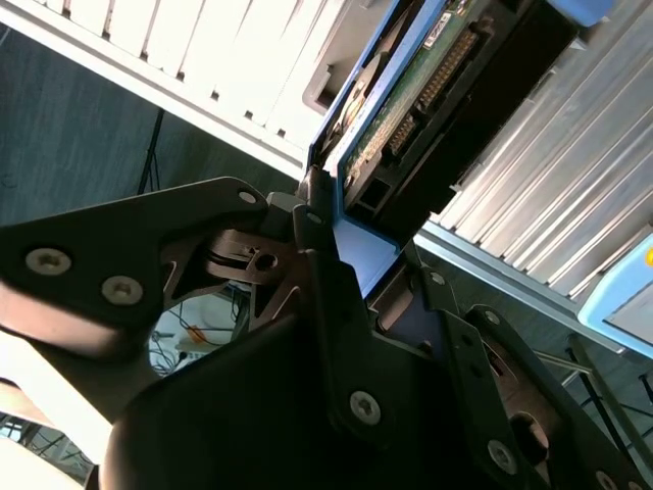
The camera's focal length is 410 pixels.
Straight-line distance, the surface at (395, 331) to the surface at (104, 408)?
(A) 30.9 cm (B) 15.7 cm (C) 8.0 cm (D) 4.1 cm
C
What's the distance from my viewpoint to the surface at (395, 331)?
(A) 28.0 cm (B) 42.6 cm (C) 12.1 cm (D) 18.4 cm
C
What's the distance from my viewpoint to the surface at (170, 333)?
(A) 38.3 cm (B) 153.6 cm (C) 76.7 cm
B
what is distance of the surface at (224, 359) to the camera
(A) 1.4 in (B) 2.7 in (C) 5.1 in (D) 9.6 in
B
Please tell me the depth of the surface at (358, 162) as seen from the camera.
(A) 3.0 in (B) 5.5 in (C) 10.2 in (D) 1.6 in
B
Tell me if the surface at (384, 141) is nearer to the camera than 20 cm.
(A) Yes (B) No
A
